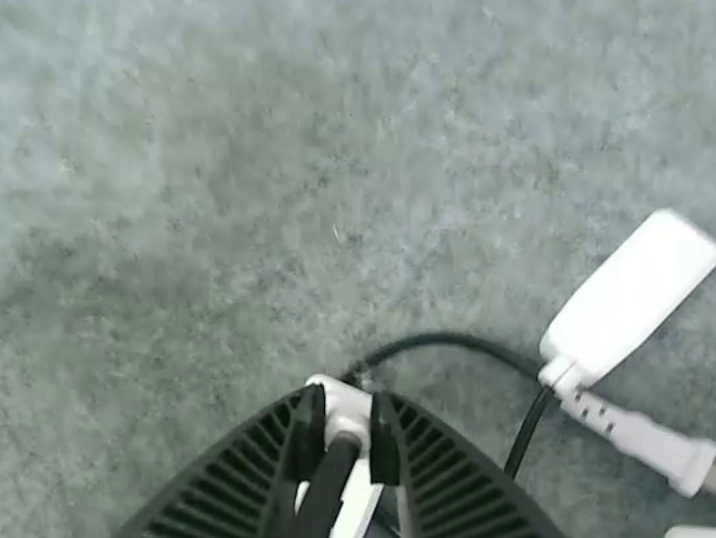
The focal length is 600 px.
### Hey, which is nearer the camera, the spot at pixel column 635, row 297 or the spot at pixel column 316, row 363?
spot at pixel column 635, row 297

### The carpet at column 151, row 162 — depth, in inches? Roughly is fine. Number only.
9

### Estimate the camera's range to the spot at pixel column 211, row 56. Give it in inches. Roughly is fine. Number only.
9

